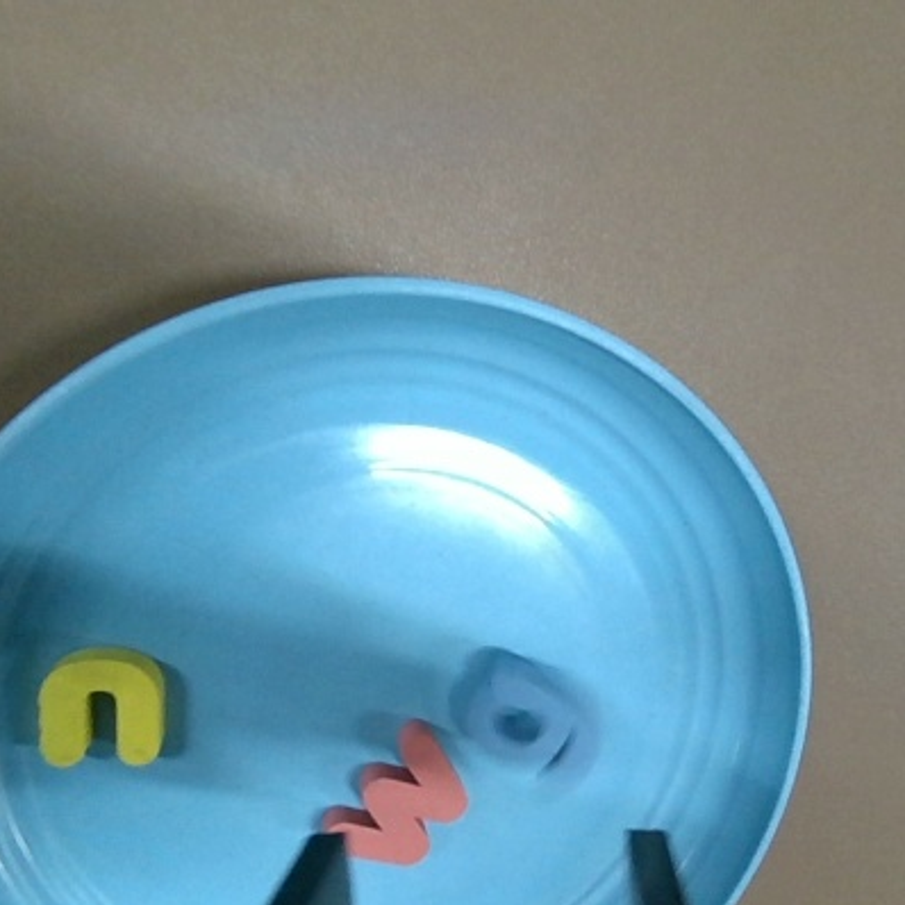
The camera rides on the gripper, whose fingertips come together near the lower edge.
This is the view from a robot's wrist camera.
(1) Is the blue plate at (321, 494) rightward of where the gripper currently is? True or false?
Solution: False.
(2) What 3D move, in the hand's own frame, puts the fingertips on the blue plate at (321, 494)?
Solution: Left by 0.037 m, up by 0.068 m and forward by 0.032 m.
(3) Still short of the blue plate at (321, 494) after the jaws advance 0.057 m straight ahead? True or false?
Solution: False.
